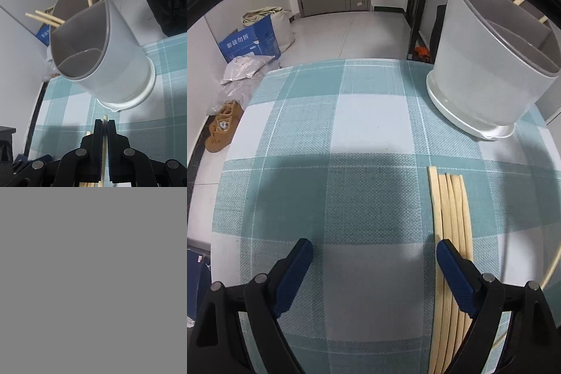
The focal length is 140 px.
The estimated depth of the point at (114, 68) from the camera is 14.9 cm.
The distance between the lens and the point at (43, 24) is 134.2 cm.
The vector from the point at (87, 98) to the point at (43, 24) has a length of 141.0 cm.
